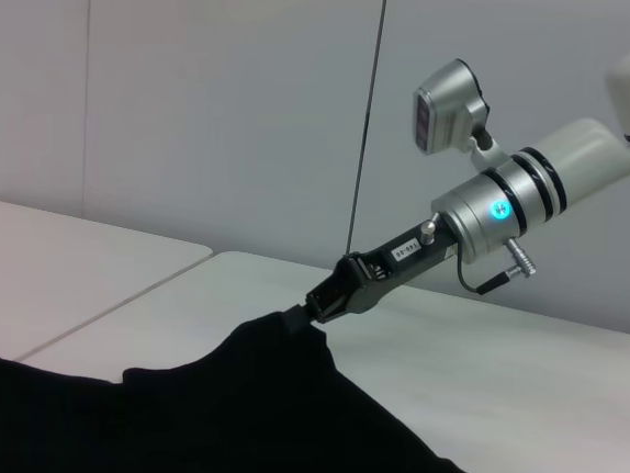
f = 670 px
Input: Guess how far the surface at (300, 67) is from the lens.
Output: 83.7 cm.
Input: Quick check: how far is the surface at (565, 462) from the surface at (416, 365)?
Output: 15.9 cm.
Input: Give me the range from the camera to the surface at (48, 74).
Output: 91.1 cm.
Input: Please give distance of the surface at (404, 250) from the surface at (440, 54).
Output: 38.2 cm.
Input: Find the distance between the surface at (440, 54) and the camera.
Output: 79.5 cm.
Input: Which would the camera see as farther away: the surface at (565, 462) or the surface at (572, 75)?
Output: The surface at (572, 75).
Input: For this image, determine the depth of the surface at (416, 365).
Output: 60.5 cm.
